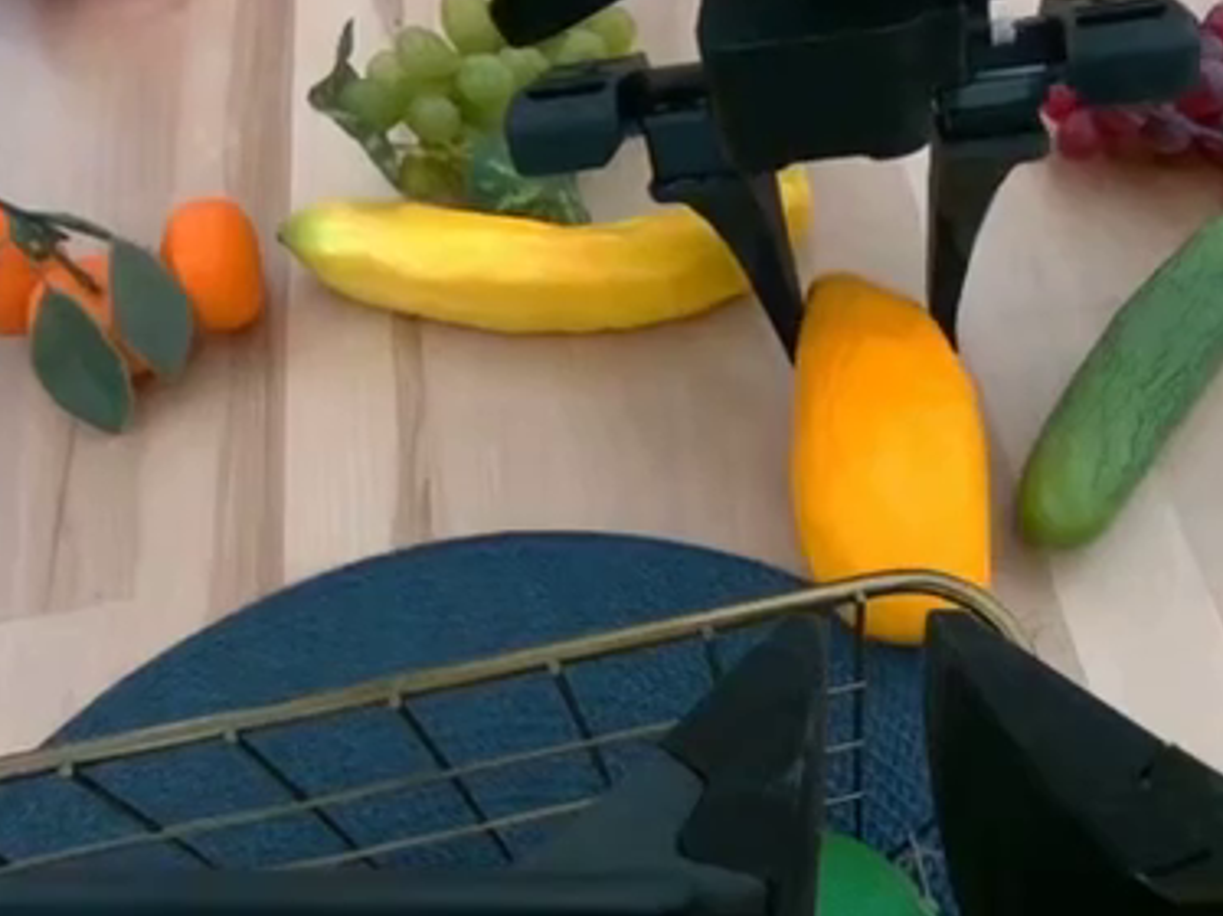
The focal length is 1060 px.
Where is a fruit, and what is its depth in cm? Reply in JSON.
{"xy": [1172, 335], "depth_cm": 32.5}
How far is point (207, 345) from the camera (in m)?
0.371
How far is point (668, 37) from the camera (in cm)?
44.2
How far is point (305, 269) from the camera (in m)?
0.386
